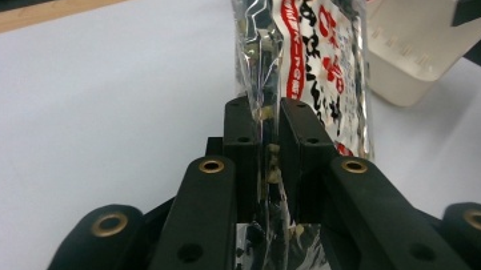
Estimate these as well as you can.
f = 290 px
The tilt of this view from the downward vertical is 40°.
